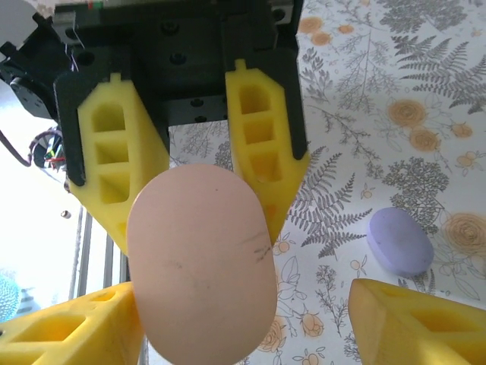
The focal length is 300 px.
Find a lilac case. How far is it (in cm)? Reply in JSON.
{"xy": [400, 240], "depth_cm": 24.5}
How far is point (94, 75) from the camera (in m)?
0.10
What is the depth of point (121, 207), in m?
0.10
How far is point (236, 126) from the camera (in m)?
0.10
